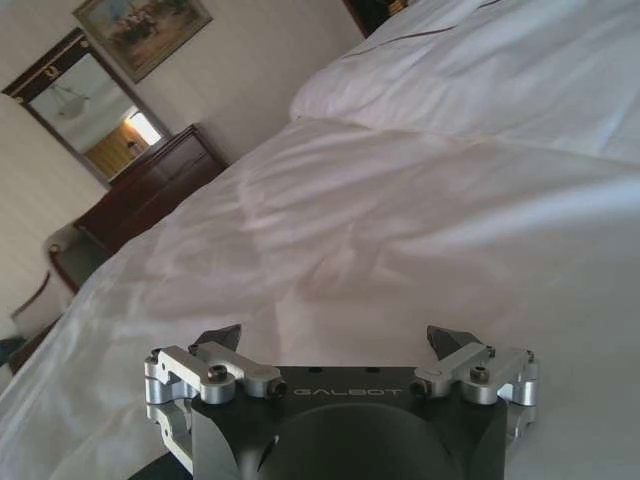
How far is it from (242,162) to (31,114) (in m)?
2.646

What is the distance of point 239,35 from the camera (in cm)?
314.8

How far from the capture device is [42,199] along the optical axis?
3195mm

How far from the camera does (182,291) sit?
1.868 ft

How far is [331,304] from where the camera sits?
28.9 cm

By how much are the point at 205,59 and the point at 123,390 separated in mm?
3239

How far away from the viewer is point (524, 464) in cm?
14.0

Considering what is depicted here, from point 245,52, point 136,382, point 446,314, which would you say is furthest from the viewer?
point 245,52

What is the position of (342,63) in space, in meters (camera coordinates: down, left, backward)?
(-0.456, -0.067, -0.992)

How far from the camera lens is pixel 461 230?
10.06 inches

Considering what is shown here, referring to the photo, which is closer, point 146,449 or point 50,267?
point 146,449

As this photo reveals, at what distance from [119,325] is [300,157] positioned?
17.06 inches

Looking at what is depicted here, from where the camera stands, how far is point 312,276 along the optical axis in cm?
35.3

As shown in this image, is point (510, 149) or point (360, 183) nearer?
point (510, 149)

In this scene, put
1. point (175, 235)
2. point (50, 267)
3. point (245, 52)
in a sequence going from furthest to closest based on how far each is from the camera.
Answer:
point (245, 52) → point (50, 267) → point (175, 235)

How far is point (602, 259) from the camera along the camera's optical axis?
180 millimetres

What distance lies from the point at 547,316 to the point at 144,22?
358.6cm

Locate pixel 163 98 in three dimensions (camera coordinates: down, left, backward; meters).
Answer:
(-1.175, 1.240, -3.168)

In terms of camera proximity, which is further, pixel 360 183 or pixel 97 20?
pixel 97 20

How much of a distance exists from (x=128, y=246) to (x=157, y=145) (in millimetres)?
2145

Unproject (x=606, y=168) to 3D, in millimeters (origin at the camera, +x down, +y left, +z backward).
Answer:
(-41, -160, -215)

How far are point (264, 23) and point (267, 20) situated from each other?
3.4 cm

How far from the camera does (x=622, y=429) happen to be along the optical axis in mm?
130
